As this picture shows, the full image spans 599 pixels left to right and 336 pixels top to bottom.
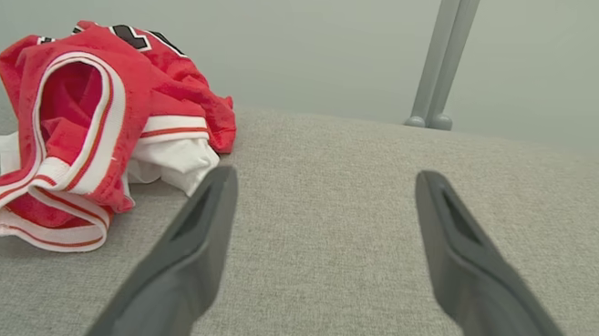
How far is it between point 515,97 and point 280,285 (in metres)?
0.690

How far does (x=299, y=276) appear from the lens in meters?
0.261

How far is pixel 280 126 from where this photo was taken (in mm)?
425

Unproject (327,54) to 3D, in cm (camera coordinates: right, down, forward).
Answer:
(4.7, -18.7, 72.2)

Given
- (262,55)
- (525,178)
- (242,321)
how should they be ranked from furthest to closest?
(262,55)
(525,178)
(242,321)

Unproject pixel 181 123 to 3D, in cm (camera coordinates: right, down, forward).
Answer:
(-7.7, -3.0, 29.5)

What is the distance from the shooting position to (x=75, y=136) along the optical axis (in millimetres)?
242

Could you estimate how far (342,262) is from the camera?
27.3cm

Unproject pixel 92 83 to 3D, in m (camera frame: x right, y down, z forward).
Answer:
(-0.116, -0.048, 0.251)

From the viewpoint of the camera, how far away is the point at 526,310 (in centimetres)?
6.6

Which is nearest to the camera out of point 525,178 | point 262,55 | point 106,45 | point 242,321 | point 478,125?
point 242,321

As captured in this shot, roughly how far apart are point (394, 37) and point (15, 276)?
62.2cm

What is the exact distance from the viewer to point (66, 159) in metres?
0.230

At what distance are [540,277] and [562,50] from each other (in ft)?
1.984

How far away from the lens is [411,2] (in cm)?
68.0

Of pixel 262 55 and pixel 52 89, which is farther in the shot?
pixel 262 55

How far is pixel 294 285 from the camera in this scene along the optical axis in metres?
0.255

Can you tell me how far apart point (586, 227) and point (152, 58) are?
36.1 centimetres

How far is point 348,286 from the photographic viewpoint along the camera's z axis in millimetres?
258

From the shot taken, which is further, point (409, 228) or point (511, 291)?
point (409, 228)

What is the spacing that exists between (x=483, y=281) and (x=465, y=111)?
0.782 m

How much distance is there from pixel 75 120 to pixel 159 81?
77 mm

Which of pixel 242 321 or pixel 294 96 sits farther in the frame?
pixel 294 96
